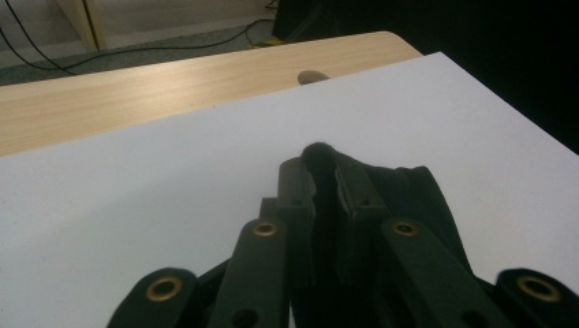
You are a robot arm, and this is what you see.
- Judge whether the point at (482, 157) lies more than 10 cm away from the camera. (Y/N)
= Y.
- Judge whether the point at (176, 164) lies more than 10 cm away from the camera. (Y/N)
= Y.
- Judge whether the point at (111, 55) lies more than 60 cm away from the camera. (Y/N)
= Y.
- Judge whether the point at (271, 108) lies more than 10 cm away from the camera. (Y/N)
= Y.
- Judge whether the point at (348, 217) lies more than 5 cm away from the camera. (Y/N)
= Y.
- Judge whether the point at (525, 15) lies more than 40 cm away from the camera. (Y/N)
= Y.
